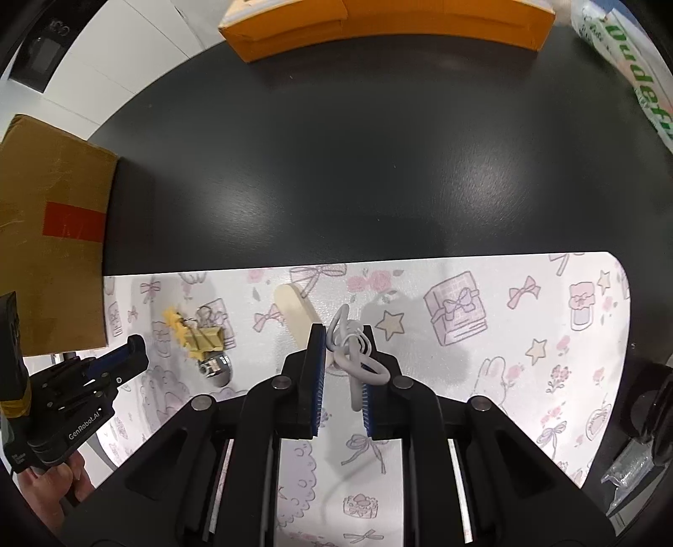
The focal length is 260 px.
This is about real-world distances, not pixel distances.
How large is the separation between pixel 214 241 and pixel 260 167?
74 millimetres

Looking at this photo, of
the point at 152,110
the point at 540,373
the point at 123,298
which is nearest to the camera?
the point at 540,373

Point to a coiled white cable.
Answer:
(351, 347)

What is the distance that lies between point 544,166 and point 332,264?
187 mm

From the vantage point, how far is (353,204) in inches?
6.99

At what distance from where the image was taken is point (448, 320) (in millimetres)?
157

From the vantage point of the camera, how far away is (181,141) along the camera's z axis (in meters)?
0.230

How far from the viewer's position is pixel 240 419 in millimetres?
57

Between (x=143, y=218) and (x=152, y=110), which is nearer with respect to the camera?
(x=143, y=218)

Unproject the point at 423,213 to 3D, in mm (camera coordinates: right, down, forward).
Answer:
(58, -37, 166)

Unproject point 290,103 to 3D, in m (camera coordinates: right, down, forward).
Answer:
(-0.042, -0.147, 0.198)

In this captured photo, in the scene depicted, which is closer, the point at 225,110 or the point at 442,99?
the point at 442,99

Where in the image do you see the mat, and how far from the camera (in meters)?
[525,337], 0.142 meters

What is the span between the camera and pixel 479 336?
15.1cm

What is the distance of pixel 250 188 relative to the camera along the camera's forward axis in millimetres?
199

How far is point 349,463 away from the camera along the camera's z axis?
16.4 centimetres

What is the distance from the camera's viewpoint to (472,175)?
159 millimetres

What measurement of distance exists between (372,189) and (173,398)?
279 mm
